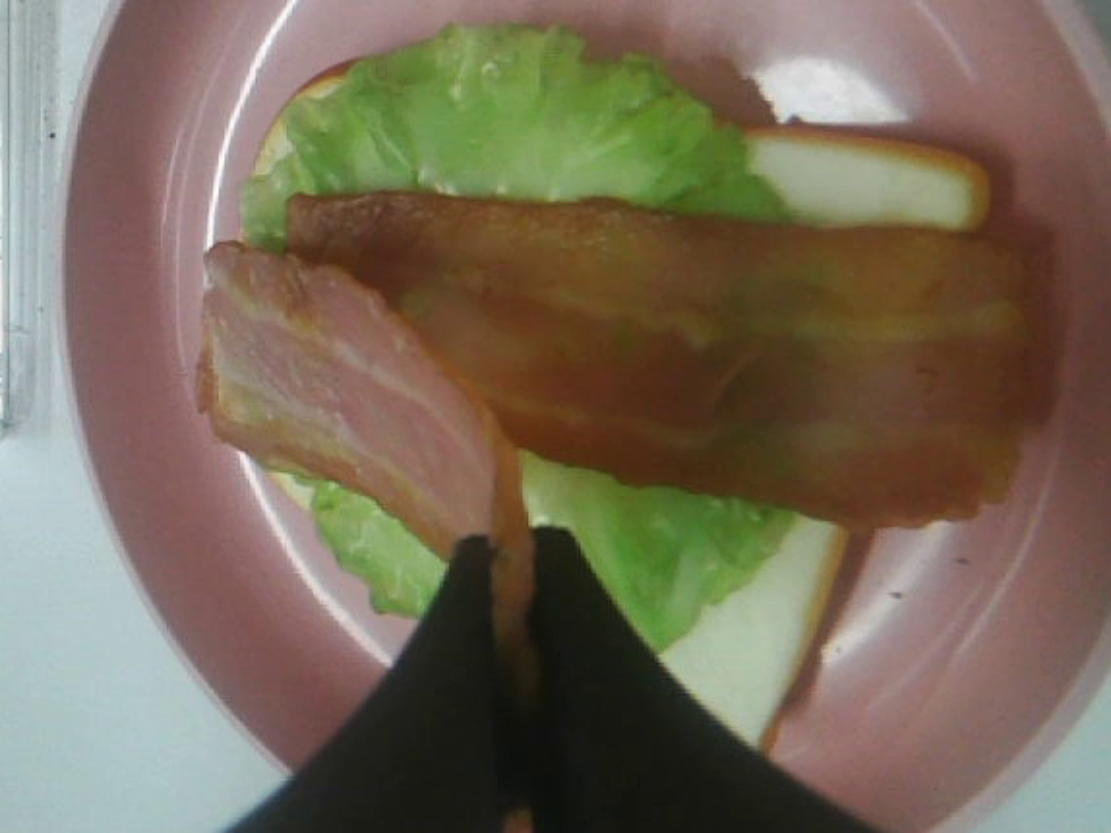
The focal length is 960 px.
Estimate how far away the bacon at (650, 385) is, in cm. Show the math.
Physical span ≈ 4.3 cm
Endpoints: (642, 482), (665, 214)
Apparent span = sqrt((665 - 642)^2 + (482 - 214)^2) = 269 px
Distance = focal length * physical span / apparent span = 960 * 4.3 / 269 = 15.3 cm
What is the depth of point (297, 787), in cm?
6.9
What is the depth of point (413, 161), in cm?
16.9
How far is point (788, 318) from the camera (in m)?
0.143
